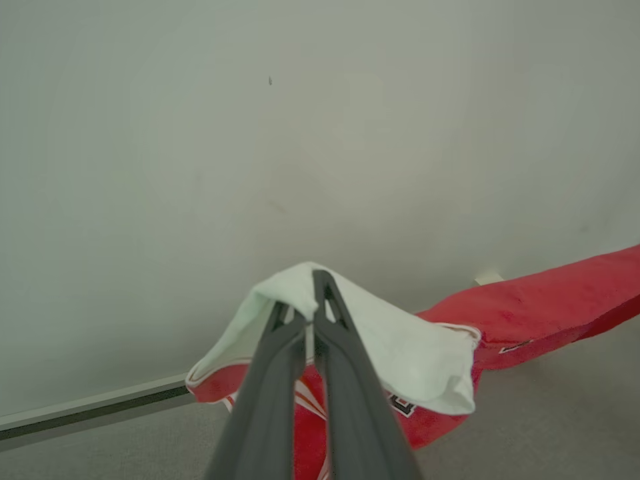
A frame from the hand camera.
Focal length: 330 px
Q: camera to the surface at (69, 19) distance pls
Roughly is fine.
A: ~239 mm.
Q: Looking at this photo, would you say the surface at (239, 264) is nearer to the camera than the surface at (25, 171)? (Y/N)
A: N.
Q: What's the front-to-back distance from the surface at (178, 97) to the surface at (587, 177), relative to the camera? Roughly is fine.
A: ~399 mm.
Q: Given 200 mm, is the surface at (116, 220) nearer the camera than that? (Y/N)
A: N.
